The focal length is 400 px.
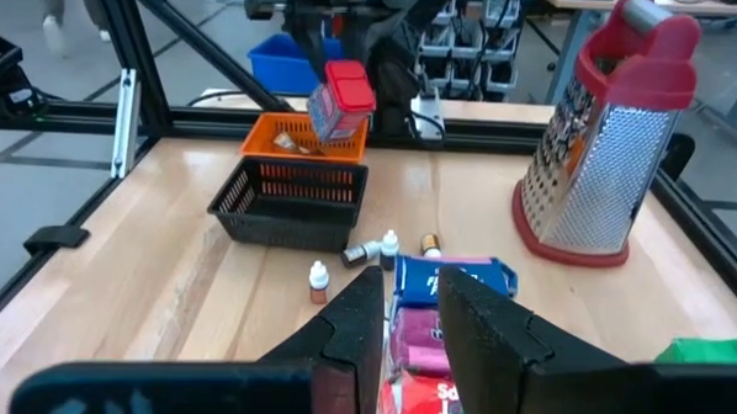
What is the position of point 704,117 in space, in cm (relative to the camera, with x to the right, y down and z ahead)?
(228.6, -60.8, 267.9)

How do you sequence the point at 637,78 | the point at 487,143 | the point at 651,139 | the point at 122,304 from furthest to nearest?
the point at 487,143 > the point at 122,304 > the point at 651,139 > the point at 637,78

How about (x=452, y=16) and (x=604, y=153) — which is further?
(x=452, y=16)

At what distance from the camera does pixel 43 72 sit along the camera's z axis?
291.9cm

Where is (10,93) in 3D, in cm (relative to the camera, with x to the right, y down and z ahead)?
(-55.7, -17.7, 61.6)

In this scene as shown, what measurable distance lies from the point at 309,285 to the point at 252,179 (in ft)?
0.548

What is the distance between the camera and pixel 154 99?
0.596m

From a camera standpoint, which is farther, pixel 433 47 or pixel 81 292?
pixel 433 47

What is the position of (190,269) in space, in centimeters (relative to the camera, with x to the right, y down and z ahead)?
(-18.9, 6.6, 41.9)

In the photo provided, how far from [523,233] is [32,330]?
0.505 m

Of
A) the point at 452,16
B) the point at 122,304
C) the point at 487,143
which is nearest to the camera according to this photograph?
the point at 122,304

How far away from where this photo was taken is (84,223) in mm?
471

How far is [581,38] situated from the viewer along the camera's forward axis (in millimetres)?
2229

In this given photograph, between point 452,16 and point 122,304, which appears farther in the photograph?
point 452,16

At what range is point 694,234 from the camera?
466 millimetres

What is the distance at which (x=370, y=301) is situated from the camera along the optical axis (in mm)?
80

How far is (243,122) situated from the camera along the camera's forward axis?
640 mm

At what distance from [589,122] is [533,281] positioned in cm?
16.8

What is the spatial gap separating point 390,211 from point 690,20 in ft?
1.084

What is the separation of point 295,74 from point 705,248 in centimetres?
205.1

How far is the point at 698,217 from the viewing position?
477mm

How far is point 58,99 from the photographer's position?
675mm

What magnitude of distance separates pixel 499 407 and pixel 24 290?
1.620 feet
